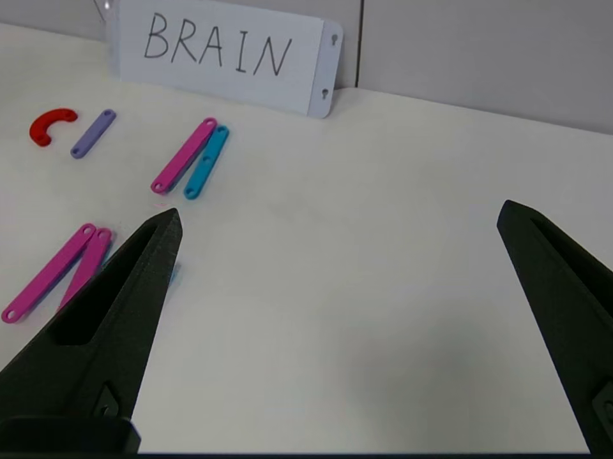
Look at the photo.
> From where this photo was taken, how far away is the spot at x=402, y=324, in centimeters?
approx. 40.4 cm
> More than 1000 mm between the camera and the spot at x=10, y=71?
nope
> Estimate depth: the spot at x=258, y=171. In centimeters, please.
approx. 51.4 cm
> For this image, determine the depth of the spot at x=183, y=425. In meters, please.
approx. 0.366 m
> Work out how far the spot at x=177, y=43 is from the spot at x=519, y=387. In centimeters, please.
approx. 58.3 cm
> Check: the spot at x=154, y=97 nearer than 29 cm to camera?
nope
